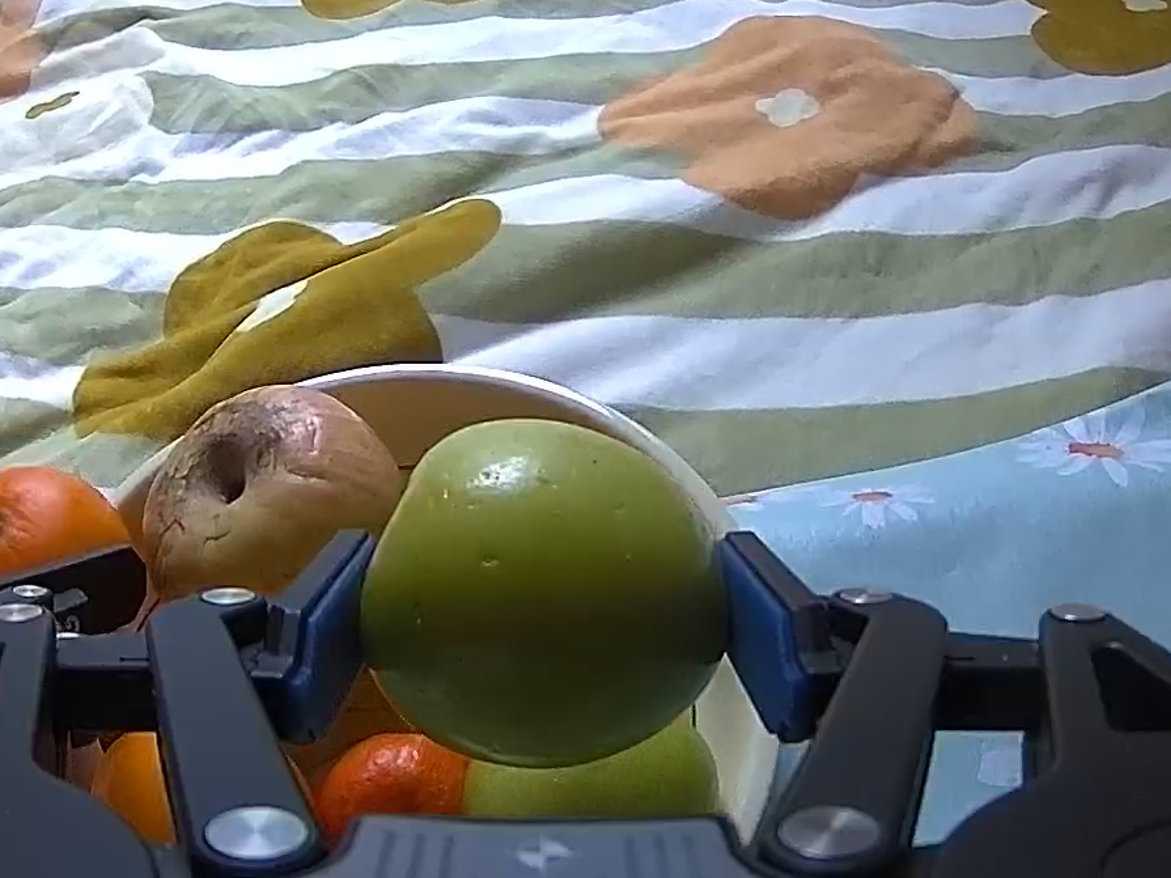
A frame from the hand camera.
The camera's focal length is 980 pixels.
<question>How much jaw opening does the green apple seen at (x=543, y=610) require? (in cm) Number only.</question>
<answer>4.7</answer>
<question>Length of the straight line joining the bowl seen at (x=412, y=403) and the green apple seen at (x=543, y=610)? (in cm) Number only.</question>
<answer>18.3</answer>
